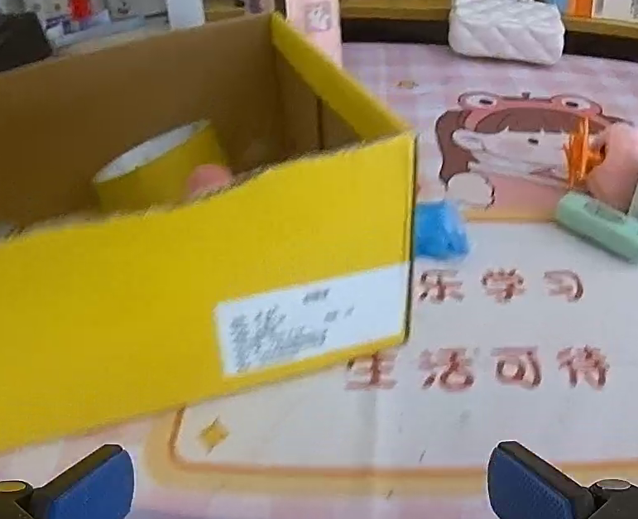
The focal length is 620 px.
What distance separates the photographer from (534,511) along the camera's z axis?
4.14 inches

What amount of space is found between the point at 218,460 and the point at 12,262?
0.398ft

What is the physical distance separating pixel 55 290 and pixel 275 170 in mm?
95

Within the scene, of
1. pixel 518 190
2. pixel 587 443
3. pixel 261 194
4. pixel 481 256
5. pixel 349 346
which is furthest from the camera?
pixel 518 190

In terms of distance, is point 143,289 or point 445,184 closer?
point 143,289

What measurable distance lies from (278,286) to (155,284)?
0.169 ft

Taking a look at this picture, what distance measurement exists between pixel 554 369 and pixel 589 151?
0.18 metres

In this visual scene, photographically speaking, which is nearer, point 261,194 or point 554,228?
point 261,194

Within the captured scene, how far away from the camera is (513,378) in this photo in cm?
28.3

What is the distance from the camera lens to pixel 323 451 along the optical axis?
0.26 meters

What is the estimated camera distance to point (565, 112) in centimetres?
52.2

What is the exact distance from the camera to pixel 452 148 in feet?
1.53

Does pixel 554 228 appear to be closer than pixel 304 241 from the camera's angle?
No

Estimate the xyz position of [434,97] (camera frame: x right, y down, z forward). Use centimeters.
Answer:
(10.6, -15.0, 55.1)

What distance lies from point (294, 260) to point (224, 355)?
0.06 meters

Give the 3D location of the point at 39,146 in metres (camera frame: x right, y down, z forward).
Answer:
(-0.189, -0.079, 0.385)

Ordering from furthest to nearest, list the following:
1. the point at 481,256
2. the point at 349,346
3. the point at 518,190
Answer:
the point at 518,190, the point at 481,256, the point at 349,346

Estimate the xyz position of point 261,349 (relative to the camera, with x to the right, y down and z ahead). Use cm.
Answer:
(-2.6, 4.0, 27.4)

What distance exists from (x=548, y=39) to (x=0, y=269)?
0.57 m

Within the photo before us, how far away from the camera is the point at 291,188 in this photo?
0.753 feet

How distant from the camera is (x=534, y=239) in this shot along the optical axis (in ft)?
1.22

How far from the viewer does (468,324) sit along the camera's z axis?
1.032ft

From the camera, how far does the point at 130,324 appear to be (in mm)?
240
